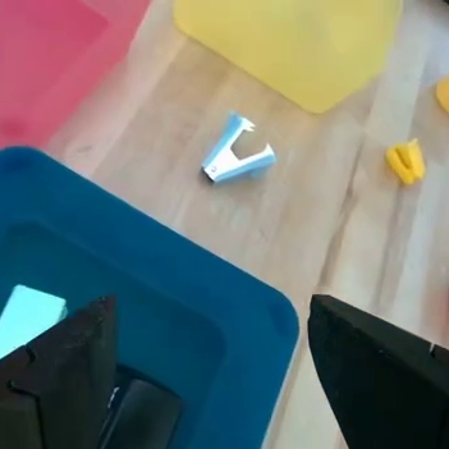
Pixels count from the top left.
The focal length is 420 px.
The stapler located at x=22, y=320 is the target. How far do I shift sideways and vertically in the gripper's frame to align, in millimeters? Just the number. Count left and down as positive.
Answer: (86, 56)
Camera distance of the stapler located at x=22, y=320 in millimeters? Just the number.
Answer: 208
